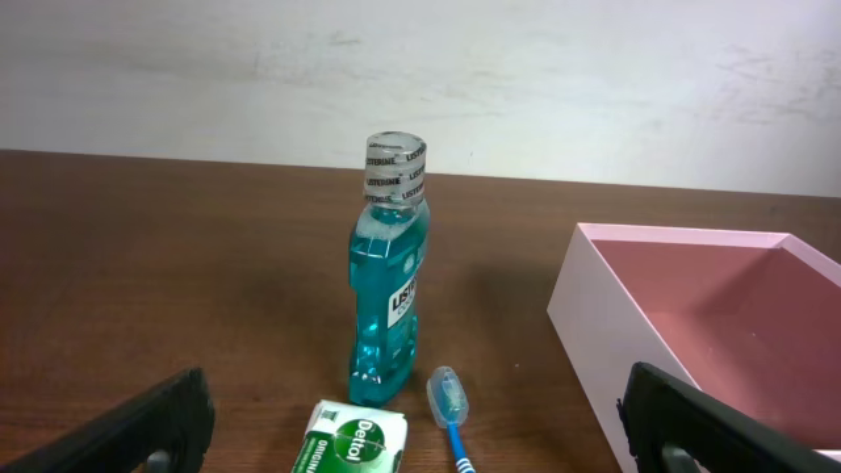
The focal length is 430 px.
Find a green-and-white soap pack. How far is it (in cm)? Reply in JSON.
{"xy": [355, 439], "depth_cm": 22.9}
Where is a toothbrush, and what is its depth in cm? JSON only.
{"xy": [444, 392], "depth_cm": 27.6}
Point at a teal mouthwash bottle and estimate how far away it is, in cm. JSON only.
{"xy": [392, 224], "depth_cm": 22.5}
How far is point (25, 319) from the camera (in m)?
0.319
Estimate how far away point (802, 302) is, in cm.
33.8
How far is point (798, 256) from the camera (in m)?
0.345
